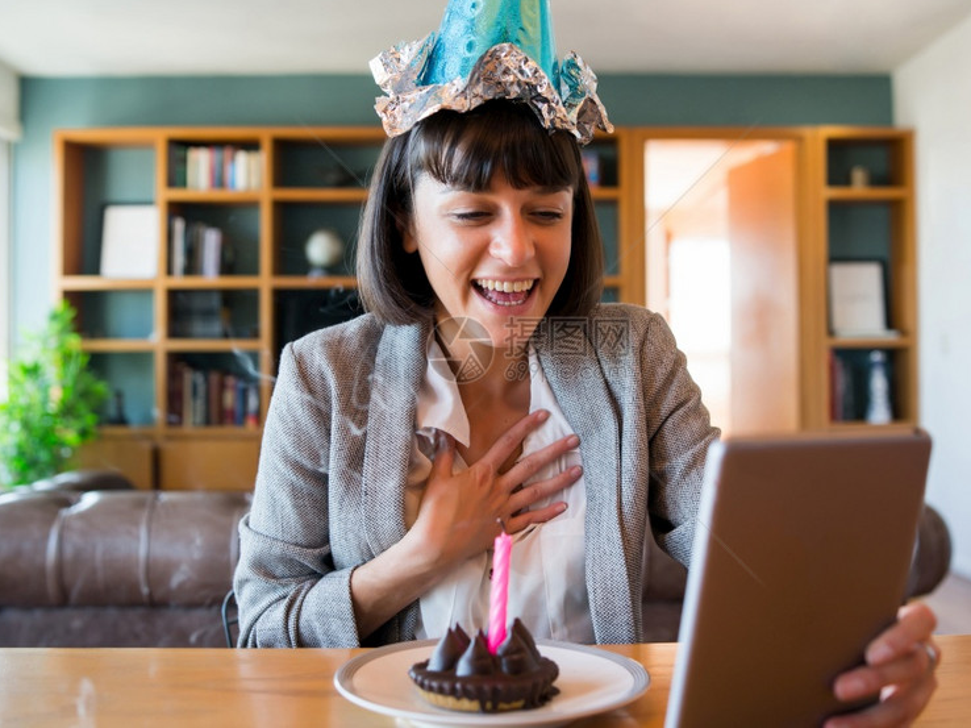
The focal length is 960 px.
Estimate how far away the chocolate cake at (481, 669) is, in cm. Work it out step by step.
Edge pixels: (411, 680), (557, 665)
Actual size ≈ 8.0 cm
Size in pixels = √((557 - 411)² + (680 - 665)²) = 147 px
Distance from the camera = focal length · actual size / size in pixels = 960 · 8.0 / 147 = 52.2 cm
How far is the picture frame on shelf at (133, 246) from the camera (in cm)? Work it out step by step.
Edge pixels: (128, 204), (128, 278)
Actual size ≈ 35.6 cm
Size in pixels = 278 - 204 = 74 px
Distance from the camera = focal length · actual size / size in pixels = 960 · 35.6 / 74 = 461.8 cm
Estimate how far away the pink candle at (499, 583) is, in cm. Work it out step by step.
Edge pixels: (503, 528), (494, 654)
Actual size ≈ 6.9 cm
Size in pixels = √((503 - 494)² + (654 - 528)²) = 126 px
Distance from the camera = focal length · actual size / size in pixels = 960 · 6.9 / 126 = 52.6 cm
